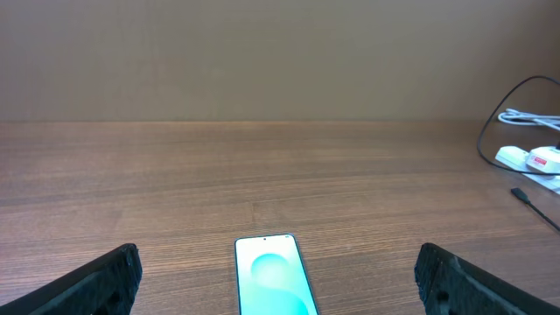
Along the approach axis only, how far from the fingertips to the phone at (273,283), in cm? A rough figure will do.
12

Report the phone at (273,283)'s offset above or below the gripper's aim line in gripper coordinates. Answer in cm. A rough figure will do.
down 16

